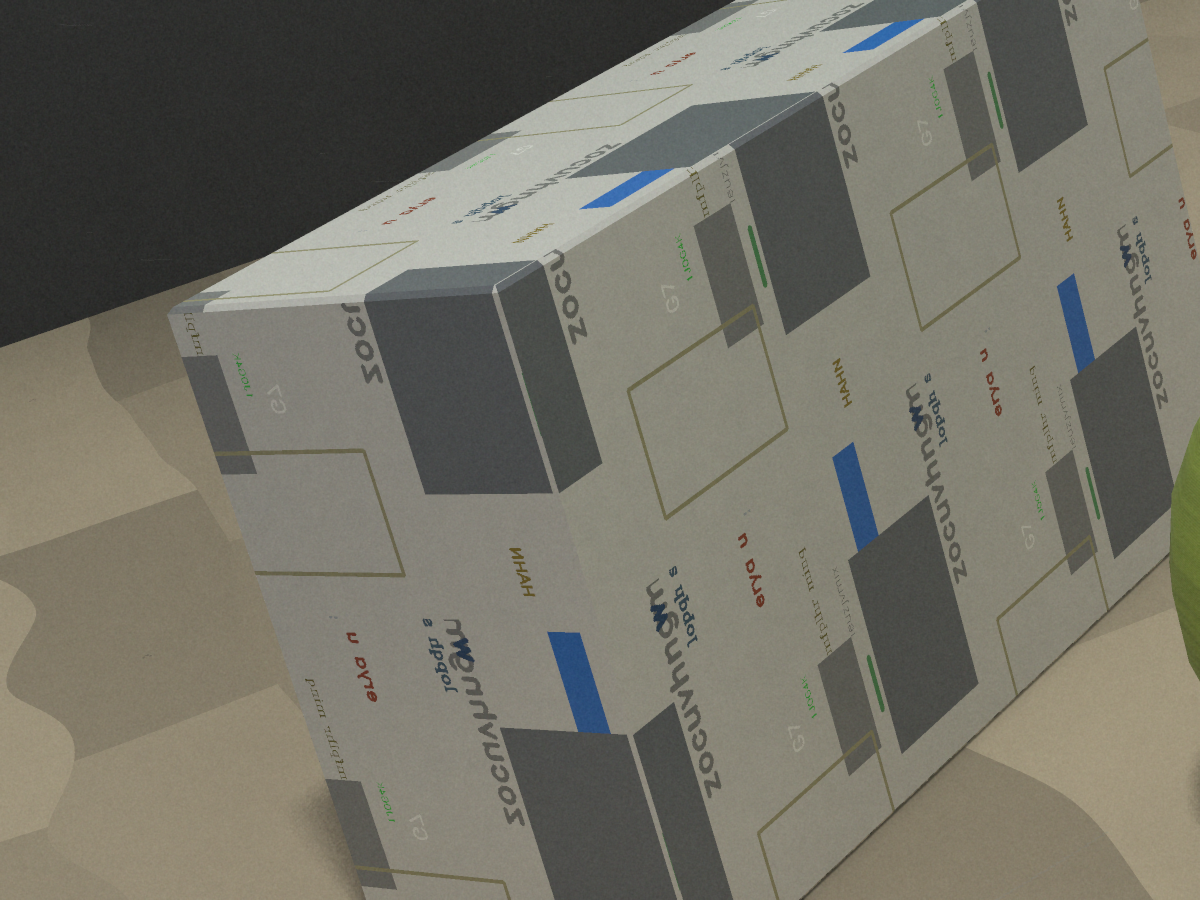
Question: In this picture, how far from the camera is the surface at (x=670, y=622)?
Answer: roughly 0.416 m

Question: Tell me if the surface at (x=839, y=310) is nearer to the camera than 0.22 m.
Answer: no

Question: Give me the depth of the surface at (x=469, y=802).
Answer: roughly 0.436 m

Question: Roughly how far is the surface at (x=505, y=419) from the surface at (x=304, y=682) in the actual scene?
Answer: roughly 0.068 m

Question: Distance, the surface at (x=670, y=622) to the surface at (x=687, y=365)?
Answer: roughly 0.035 m

